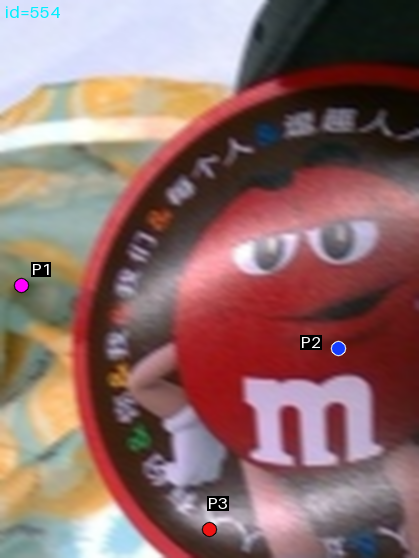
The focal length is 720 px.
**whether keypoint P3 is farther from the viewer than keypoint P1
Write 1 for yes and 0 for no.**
0

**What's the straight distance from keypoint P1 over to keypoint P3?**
About 8.1 in.

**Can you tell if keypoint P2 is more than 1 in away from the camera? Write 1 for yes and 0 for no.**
1

